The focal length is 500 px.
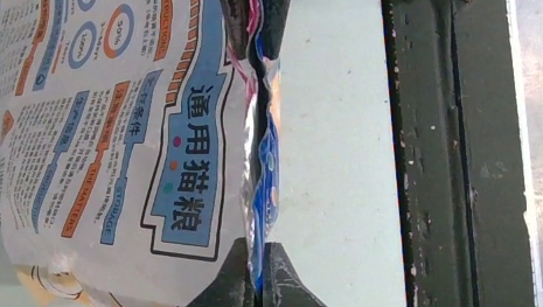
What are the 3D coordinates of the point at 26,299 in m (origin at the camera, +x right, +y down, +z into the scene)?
(-0.186, 0.110, 0.370)

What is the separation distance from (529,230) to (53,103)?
417 millimetres

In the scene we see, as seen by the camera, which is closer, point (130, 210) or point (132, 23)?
point (130, 210)

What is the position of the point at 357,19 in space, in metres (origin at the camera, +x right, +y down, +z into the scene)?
(0.077, -0.119, 0.457)

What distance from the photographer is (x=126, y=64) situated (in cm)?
21.2

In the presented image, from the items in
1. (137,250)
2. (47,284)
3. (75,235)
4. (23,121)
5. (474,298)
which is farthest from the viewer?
(474,298)

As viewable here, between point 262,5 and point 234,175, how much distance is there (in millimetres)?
53

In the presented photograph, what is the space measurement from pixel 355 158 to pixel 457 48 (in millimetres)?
142

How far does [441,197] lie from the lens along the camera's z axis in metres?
0.45

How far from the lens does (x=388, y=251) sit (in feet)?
1.42

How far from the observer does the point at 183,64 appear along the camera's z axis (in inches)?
7.27

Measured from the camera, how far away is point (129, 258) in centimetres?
17.3

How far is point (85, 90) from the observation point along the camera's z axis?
0.23m

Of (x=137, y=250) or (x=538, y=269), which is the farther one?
(x=538, y=269)

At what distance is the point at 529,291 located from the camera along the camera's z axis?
1.476 feet

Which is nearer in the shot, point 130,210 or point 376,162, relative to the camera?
point 130,210

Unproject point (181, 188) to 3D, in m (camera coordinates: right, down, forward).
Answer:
(-0.030, 0.012, 0.167)

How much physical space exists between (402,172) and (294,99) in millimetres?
115

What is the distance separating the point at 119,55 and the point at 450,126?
0.33 meters

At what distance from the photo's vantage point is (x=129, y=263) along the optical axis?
17.3 cm

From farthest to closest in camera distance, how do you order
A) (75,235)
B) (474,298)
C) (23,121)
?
(474,298) → (23,121) → (75,235)

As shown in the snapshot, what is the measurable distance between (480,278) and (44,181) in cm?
37.4

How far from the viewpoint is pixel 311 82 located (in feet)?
1.44
